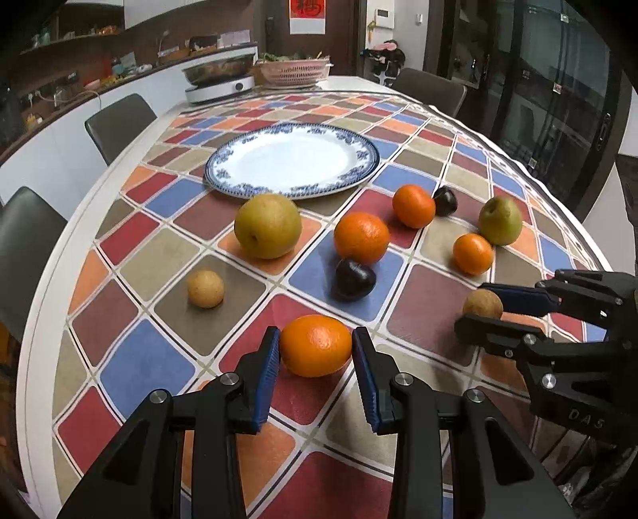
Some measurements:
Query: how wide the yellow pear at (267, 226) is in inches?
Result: 1.9
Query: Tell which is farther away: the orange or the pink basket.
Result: pink basket
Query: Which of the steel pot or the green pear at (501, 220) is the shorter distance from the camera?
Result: green pear
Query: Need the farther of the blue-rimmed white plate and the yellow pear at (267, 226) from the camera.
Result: blue-rimmed white plate
